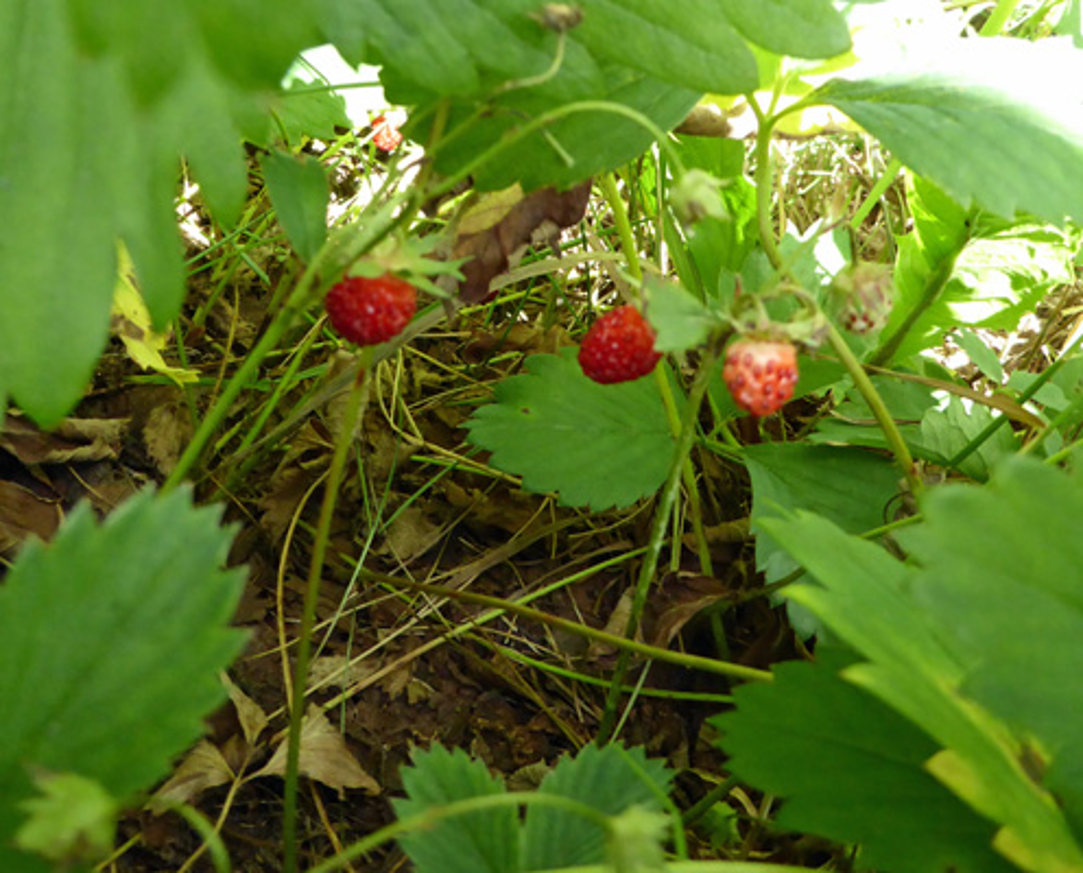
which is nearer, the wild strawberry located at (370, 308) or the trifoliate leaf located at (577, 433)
The wild strawberry
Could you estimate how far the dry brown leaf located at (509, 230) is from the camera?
Roughly 25.0 cm
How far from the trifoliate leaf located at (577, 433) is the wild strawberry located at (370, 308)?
Roughly 7.7 cm
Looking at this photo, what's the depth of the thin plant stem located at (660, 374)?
Roughly 25.8 cm
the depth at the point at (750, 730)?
Roughly 20.6 cm
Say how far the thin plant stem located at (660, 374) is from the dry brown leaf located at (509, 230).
Roughly 3.4 cm
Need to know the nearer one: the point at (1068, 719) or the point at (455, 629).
The point at (1068, 719)
